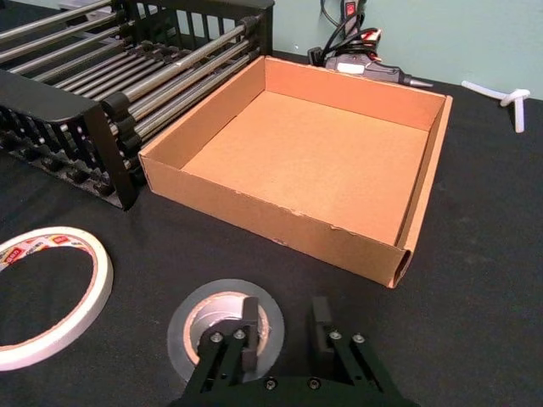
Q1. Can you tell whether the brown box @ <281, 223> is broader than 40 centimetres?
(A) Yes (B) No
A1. B

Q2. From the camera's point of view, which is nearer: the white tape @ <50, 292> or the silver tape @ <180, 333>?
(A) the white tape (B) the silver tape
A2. B

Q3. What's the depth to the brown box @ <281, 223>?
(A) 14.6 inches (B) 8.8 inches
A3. B

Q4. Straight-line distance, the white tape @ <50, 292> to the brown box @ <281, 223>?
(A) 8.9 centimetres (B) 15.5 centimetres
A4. B

